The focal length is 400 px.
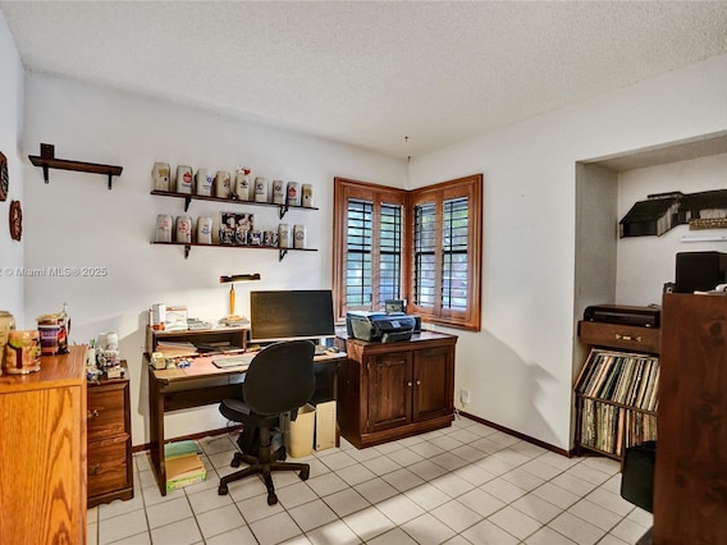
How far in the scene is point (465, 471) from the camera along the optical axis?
2833 mm

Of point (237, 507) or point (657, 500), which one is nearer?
point (657, 500)

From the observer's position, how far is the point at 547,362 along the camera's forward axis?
10.6ft

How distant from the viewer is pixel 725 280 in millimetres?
2523

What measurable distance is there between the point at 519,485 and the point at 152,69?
11.9 ft

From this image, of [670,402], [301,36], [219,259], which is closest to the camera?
[670,402]

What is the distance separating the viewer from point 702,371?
50.8 inches

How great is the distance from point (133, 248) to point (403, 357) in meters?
2.29

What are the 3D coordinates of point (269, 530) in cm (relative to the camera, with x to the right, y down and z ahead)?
(-51, 139, 213)

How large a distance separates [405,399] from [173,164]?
2690mm

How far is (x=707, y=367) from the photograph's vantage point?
4.20 feet

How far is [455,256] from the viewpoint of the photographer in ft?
13.1

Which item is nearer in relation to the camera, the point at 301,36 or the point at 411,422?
the point at 301,36

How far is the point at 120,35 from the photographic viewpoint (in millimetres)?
2177

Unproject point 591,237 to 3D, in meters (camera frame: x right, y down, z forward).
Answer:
(1.81, -0.28, 3.21)

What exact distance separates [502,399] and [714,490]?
91.6 inches

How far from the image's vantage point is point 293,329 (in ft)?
10.6

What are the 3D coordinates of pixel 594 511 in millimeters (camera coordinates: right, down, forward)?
(1369, 1418, 2404)

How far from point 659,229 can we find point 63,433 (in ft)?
12.7

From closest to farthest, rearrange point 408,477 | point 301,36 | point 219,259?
point 301,36 < point 408,477 < point 219,259

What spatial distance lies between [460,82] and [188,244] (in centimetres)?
232

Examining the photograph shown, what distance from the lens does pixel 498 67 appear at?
2521mm

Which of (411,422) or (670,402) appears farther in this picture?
(411,422)
